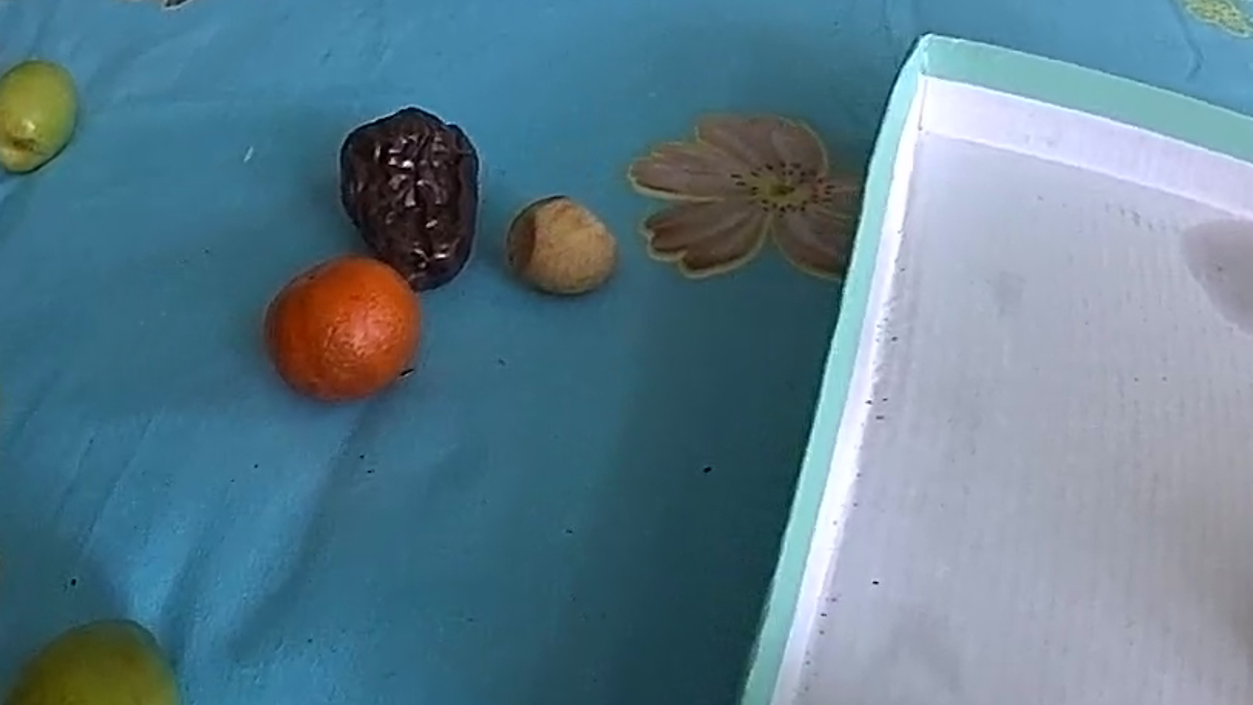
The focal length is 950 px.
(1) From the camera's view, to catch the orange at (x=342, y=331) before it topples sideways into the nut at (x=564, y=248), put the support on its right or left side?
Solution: Right
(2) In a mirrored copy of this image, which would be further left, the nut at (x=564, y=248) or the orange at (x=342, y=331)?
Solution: The nut
